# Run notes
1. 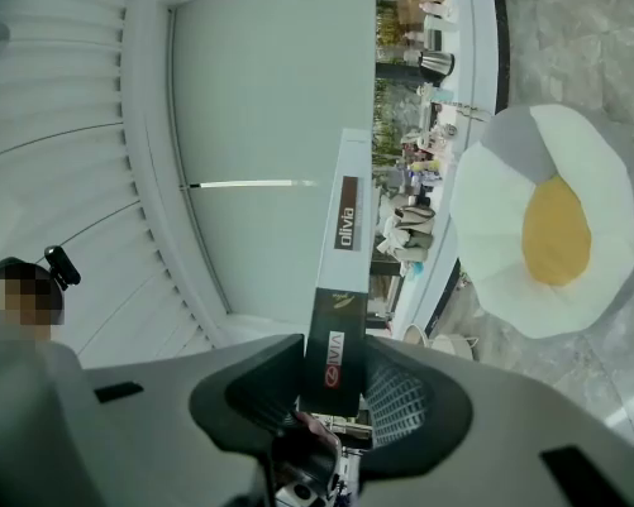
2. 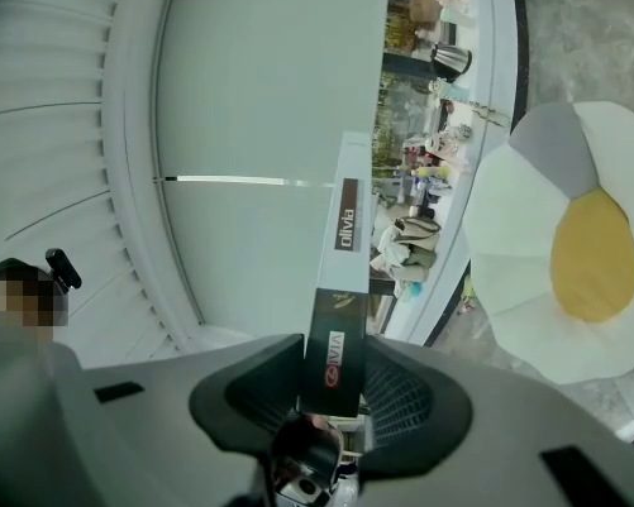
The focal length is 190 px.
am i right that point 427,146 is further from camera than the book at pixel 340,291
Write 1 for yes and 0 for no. 1
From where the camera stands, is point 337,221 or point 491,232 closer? point 337,221
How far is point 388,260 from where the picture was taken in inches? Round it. 47 inches
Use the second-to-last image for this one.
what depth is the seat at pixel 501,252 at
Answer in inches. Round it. 26 inches
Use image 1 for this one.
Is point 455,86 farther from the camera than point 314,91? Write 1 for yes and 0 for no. 0
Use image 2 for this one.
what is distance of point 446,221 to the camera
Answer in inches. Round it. 37 inches
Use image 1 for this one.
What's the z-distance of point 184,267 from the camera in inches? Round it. 73 inches
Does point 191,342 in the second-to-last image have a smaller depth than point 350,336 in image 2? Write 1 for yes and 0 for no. 0
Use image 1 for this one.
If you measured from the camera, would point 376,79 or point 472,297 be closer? point 376,79
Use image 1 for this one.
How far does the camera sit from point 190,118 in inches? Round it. 50 inches
